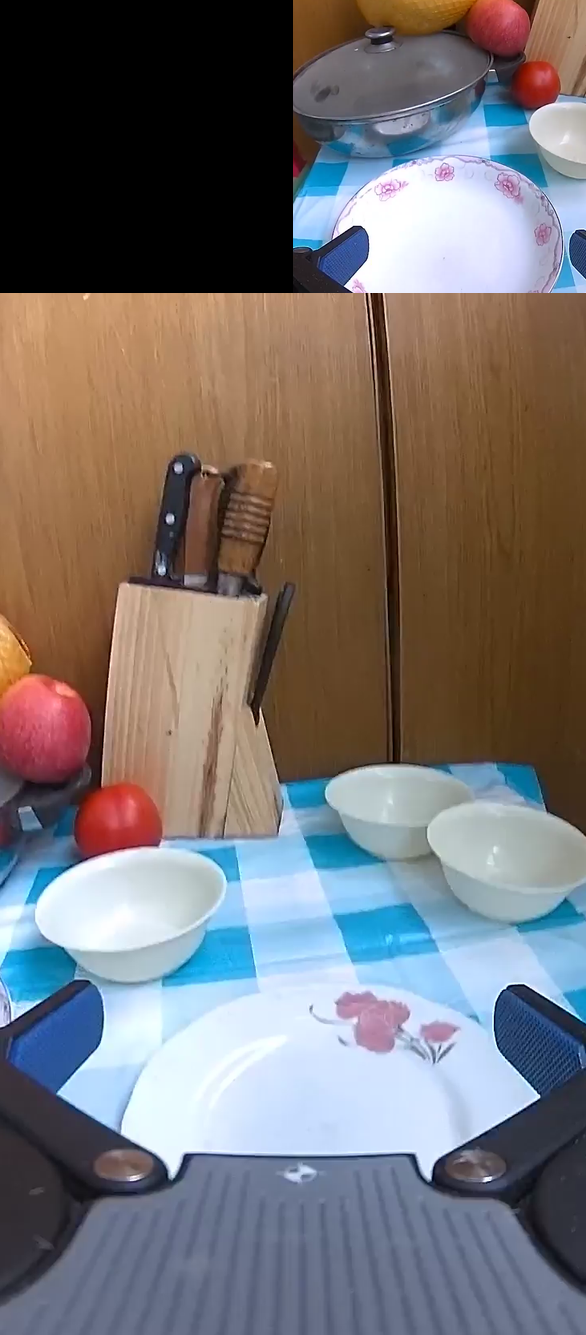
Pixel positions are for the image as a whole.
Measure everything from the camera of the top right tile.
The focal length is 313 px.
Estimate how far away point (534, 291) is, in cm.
20.1
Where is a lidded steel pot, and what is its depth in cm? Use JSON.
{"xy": [385, 94], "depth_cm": 29.2}
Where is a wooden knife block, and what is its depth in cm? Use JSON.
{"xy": [576, 27], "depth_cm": 38.8}
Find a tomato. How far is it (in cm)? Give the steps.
Location: (534, 83)
Opposite edges: (511, 85), (560, 84)
Apparent span = √((560 − 511)² + (85 − 84)²) = 49 px
Real span ≈ 6.7 cm
Depth = focal length × real span / apparent span = 313 × 6.7 / 49 = 42.8 cm
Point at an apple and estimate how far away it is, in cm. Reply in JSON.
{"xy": [497, 23], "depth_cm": 34.3}
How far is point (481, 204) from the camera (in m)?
0.285
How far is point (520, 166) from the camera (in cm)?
33.9
